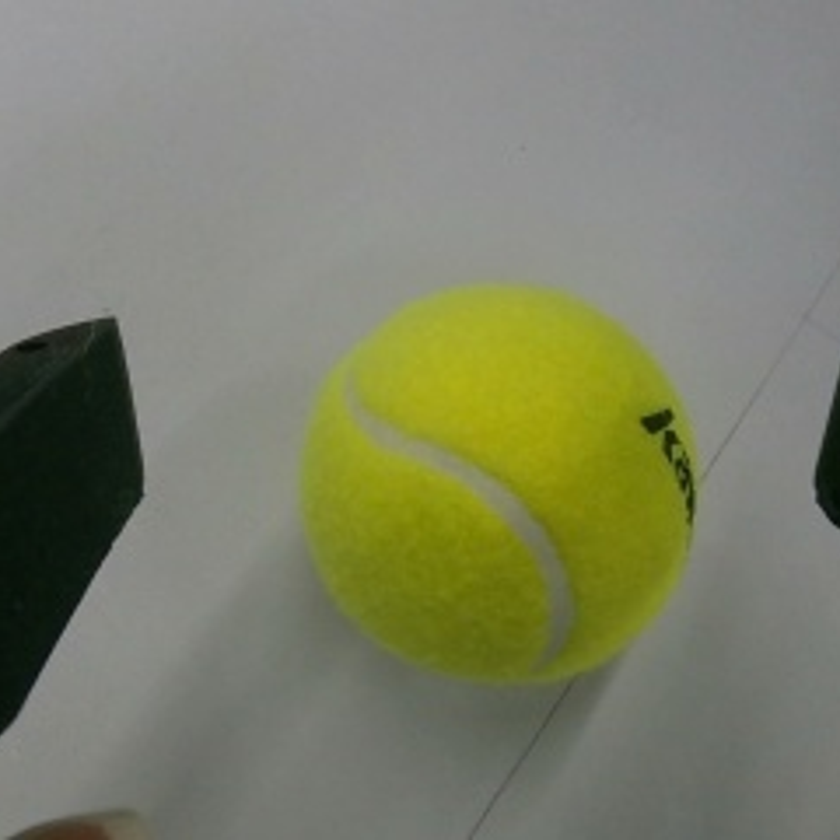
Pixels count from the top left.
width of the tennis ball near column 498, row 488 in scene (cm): 5.7
